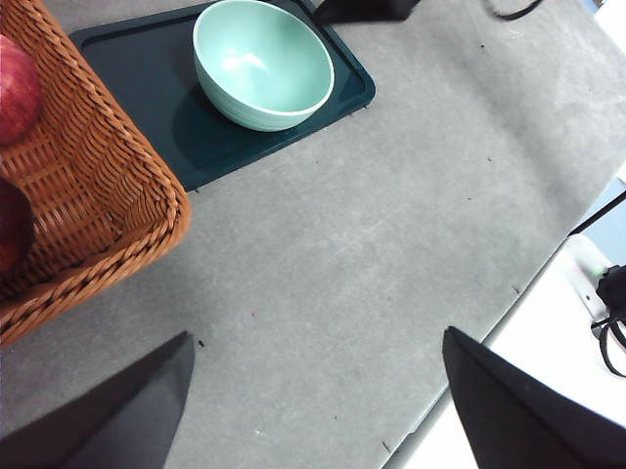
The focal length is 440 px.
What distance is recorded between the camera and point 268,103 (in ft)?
1.378

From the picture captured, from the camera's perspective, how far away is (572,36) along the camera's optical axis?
29.40 inches

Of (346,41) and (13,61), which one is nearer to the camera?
(13,61)

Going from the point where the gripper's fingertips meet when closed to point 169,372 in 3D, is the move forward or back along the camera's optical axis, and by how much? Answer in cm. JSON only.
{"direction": "back", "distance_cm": 1.9}

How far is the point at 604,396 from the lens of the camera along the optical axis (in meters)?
0.451

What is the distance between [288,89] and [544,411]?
390 millimetres

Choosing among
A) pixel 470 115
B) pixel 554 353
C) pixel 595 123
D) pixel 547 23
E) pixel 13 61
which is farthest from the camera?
pixel 547 23

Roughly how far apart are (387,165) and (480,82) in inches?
8.91

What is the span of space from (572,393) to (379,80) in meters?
0.382

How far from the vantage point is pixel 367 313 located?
1.241 ft

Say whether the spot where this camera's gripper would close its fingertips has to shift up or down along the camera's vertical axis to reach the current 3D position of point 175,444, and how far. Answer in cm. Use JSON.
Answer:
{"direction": "down", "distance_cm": 10.4}

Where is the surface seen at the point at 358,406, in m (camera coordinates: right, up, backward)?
(0.029, -0.133, -0.343)

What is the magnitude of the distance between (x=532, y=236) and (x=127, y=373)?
494 millimetres

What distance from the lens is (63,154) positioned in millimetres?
317

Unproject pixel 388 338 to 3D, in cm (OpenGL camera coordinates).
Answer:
(5.8, -8.8, -37.6)

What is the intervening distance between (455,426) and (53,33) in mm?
417

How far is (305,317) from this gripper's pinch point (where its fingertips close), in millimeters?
234

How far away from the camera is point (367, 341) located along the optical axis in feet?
1.206

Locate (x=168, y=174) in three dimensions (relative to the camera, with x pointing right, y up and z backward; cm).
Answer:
(-9.8, 3.9, -28.8)

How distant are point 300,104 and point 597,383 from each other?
0.407m

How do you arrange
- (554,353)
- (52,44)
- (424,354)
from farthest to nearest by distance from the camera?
(554,353), (424,354), (52,44)

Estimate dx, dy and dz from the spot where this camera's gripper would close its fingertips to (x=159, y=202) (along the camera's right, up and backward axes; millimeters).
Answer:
(-103, 50, -161)

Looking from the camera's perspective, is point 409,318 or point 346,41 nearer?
point 409,318

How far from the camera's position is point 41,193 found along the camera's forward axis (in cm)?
30.3

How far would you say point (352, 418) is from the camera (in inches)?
13.27

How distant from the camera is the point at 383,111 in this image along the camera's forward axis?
1.599ft

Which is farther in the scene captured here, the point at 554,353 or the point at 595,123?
the point at 595,123
